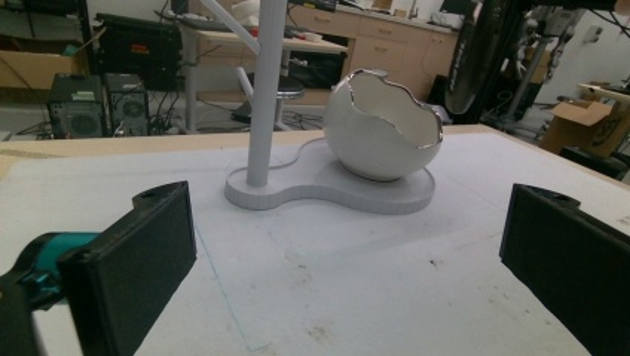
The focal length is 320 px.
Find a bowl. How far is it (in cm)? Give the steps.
Pixel: (381, 126)
Opposite edges: (330, 96), (426, 163)
Span in pixels = √((426 − 330)² + (163 − 96)²) = 117 px
Real span ≈ 12.3 cm
Depth = focal length × real span / span in pixels = 320 × 12.3 / 117 = 33.6 cm
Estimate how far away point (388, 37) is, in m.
2.79
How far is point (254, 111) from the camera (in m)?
0.28
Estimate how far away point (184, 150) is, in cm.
41.0
